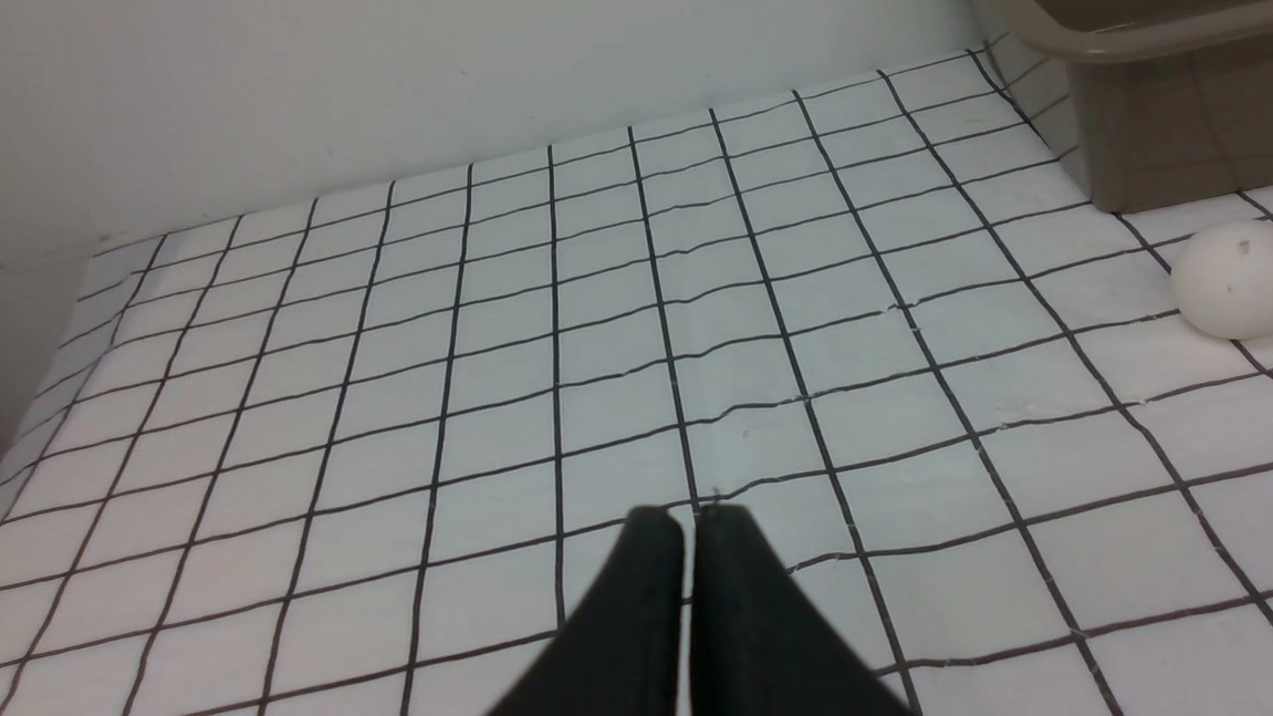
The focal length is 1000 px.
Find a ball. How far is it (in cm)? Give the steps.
Location: (1239, 269)
Opposite edges: (1239, 222), (1239, 339)
Size in pixels = 339 - 222 = 117 px
True size ≈ 3.9 cm
Distance = focal length × true size / size in pixels = 1000 × 3.9 / 117 = 33.3 cm
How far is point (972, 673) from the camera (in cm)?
27.4
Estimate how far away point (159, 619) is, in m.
0.357
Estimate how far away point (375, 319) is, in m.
0.486
